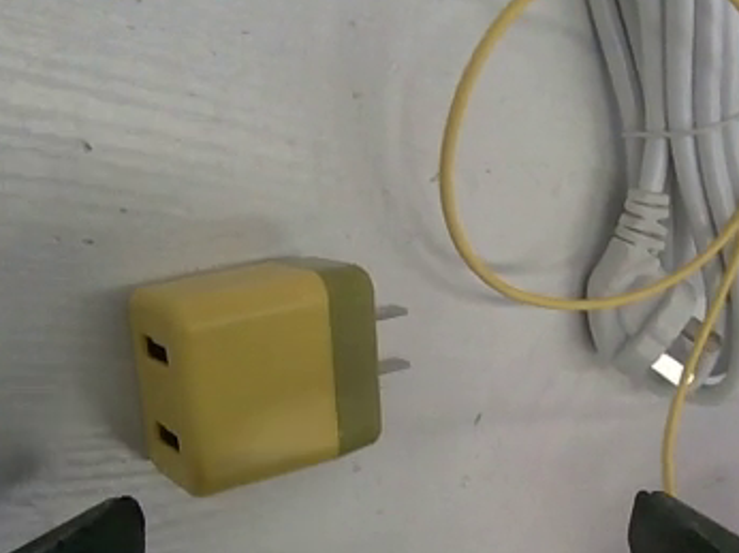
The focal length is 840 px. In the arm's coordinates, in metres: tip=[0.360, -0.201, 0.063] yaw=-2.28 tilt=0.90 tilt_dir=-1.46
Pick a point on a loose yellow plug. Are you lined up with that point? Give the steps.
Loose yellow plug: at (257, 378)
Spot straight below the gripper: (298, 461)
Offset right in the picture ≈ -0.008 m
Offset up in the picture ≈ 0.019 m
Picture right, in the arm's axes = (cos(yaw), sin(yaw)) = (cos(-2.28), sin(-2.28)) = (-0.651, -0.759)
Picture up, in the arm's axes = (-sin(yaw), cos(yaw)) = (0.759, -0.651)
Move = offset right * picture right + offset up * picture up = -0.008 * (-0.651, -0.759) + 0.019 * (0.759, -0.651) = (0.020, -0.006) m
New position = tip + move = (0.360, -0.201) + (0.020, -0.006) = (0.380, -0.207) m
Length of the move = sqrt(0.020^2 + (-0.006)^2) = 0.021 m
Lined up (within 0.02 m)? 0.021 >= 0.02, so no
